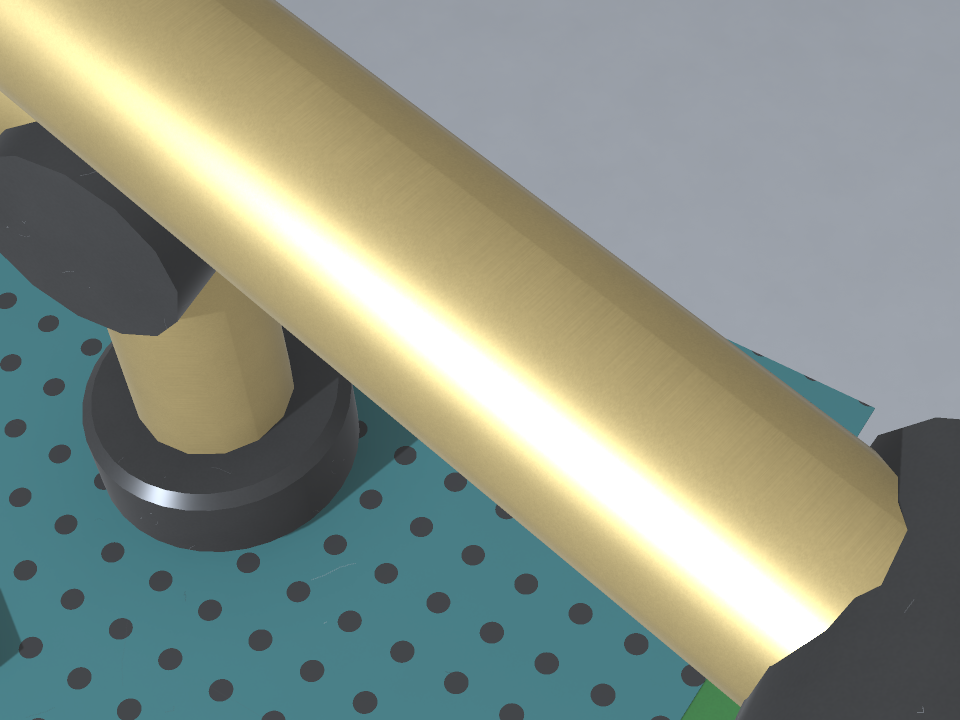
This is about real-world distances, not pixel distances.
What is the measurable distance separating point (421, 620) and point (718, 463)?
11.30 inches

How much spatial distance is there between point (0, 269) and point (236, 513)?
0.170 metres

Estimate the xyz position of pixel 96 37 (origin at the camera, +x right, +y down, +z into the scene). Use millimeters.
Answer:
(-81, -68, 379)

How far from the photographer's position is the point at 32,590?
614mm

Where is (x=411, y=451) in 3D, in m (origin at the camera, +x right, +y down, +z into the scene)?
(-0.024, 0.032, 0.640)

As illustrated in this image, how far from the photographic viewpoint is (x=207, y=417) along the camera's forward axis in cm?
58.3

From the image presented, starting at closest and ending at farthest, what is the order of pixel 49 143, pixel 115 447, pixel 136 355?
pixel 49 143, pixel 136 355, pixel 115 447

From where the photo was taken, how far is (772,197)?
64.13 inches

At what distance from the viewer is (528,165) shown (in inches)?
65.58

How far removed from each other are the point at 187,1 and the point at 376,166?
5.9 centimetres

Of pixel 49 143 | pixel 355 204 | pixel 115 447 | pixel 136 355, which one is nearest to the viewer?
pixel 355 204

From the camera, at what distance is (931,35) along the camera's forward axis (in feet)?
5.708

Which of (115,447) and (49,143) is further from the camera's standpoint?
(115,447)

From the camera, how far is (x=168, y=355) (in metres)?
0.556

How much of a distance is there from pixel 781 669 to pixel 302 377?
1.059 feet

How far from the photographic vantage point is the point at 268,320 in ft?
1.882

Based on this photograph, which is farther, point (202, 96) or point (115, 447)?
point (115, 447)

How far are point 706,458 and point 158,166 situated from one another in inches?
5.18

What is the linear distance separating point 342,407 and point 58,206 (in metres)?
0.153

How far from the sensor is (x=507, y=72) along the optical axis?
5.701 feet

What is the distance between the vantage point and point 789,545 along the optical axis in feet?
1.056

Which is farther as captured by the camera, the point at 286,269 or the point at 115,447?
the point at 115,447

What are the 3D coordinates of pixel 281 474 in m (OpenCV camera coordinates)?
(-0.066, 0.038, 0.596)
